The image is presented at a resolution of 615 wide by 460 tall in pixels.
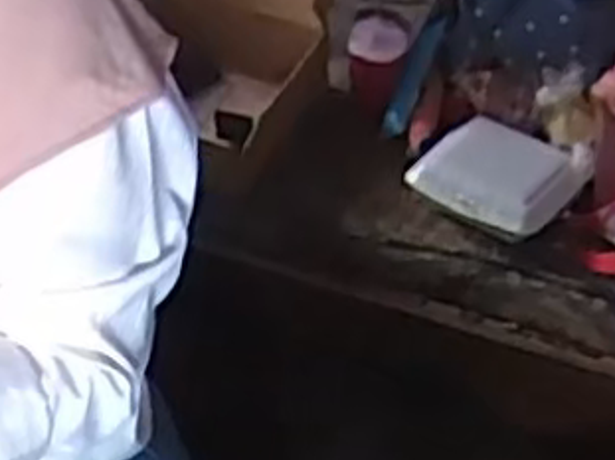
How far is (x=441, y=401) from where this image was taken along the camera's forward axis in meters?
1.54

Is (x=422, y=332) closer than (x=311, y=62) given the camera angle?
Yes

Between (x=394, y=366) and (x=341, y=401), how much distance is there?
79 millimetres

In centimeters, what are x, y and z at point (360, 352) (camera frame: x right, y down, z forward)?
(6.6, 15.0, 153.6)

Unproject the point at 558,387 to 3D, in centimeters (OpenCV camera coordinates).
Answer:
(30.7, 19.3, 151.4)

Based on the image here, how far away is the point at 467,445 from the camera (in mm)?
1561

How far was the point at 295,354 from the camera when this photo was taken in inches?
60.36

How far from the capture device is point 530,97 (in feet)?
5.47

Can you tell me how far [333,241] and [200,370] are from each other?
0.23m

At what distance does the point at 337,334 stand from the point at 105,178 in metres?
0.95

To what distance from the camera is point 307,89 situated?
67.29 inches

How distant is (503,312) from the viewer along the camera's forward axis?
4.985ft

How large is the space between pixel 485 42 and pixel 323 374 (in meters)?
0.53

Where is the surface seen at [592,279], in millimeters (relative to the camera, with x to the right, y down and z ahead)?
(343, 59, 1496)

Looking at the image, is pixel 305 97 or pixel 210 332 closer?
pixel 210 332

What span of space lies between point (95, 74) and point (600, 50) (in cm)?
125.3

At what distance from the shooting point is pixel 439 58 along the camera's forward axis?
1720 millimetres

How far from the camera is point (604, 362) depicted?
1.49 m

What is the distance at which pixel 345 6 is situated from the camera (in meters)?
1.77

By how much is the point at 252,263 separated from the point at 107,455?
2.669 feet

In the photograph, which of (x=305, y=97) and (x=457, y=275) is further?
(x=305, y=97)
